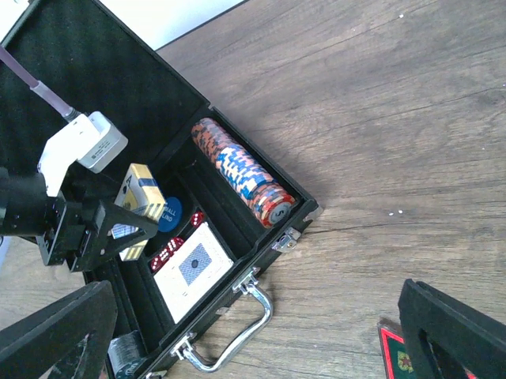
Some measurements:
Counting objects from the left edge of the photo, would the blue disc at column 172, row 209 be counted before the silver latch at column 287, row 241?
Yes.
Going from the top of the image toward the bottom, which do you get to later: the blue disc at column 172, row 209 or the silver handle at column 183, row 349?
The silver handle.
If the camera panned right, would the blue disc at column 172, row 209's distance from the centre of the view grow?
Yes.
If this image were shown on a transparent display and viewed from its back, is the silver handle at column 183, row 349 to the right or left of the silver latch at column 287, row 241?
Right.
